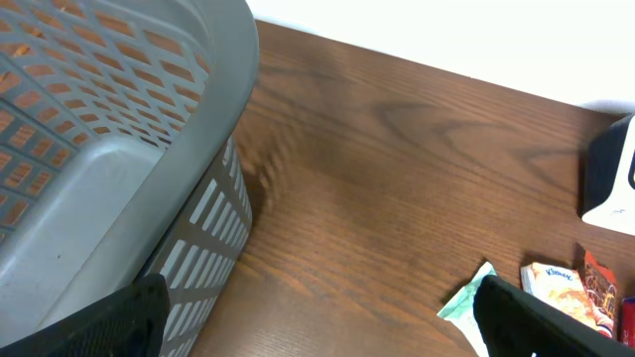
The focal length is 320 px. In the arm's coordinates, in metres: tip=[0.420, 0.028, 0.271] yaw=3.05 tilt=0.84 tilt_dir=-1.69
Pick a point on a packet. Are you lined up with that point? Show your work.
Packet: at (596, 274)
Where the gripper would land if lowered vertically: (310, 304)
Error right in the picture ~ 0.312 m
Error up in the picture ~ 0.031 m
Picture right, in the arm's axes = (cos(yaw), sin(yaw)) = (cos(3.05), sin(3.05)) = (-0.996, 0.091)
Picture up, in the arm's axes = (-sin(yaw), cos(yaw)) = (-0.091, -0.996)
Move = error right * picture right + error up * picture up = 0.312 * (-0.996, 0.091) + 0.031 * (-0.091, -0.996) = (-0.314, -0.002) m
New position = tip + move = (0.420, 0.028) + (-0.314, -0.002) = (0.106, 0.026) m
Distance to move = sqrt((-0.314)**2 + (-0.002)**2) = 0.314 m
Lined up (within 0.02 m)? 0.314 >= 0.02, so no
